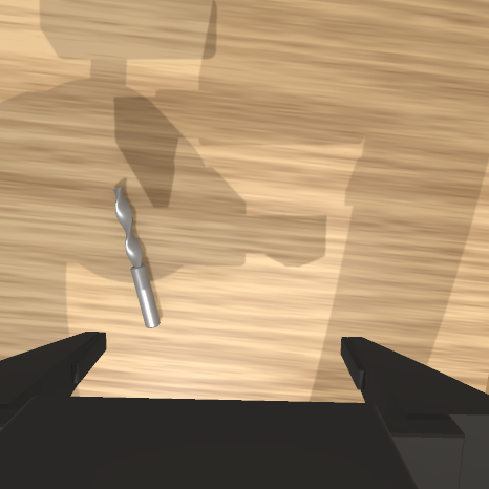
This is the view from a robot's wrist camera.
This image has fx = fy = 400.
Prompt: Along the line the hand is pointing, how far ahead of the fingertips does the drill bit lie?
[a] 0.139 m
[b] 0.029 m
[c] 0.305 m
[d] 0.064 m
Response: d

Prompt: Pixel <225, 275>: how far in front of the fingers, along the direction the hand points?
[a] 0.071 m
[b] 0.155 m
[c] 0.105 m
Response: a

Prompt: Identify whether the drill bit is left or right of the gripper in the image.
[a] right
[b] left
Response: b

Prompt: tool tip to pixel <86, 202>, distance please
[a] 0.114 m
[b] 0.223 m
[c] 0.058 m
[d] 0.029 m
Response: a

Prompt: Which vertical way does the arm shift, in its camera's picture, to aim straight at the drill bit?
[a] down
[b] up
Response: b

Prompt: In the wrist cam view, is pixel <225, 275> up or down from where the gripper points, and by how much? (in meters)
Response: 0.006 m up.

